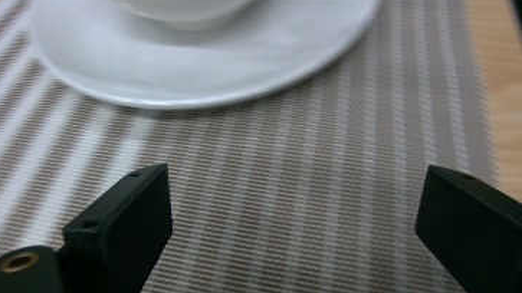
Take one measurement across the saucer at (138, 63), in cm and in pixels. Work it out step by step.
Real size ≈ 15.3 cm
Edges: (36, 52), (342, 52)
Size in the image = 342 - 36 = 306 px
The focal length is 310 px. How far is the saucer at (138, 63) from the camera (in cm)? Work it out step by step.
Distance = focal length · real size / size in the image = 310 · 15.3 / 306 = 15.5 cm
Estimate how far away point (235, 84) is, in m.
0.15
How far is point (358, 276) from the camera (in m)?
0.11
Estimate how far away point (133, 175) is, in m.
0.09
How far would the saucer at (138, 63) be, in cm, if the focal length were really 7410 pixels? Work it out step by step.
Distance = focal length · real size / size in the image = 7410 · 15.3 / 306 = 370.5 cm
